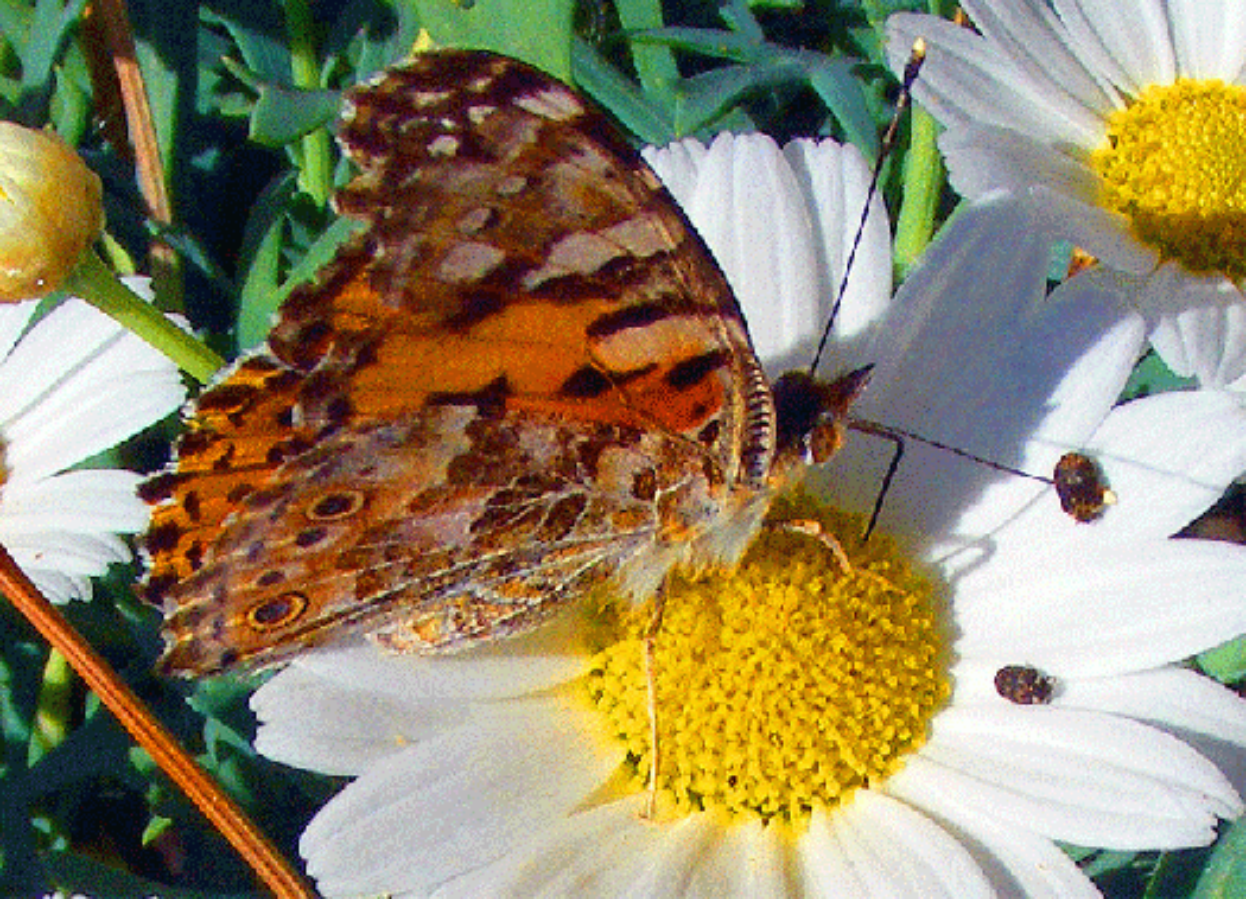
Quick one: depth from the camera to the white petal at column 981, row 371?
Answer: ~6 inches.
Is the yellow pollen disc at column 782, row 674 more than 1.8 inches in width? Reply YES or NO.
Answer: NO.
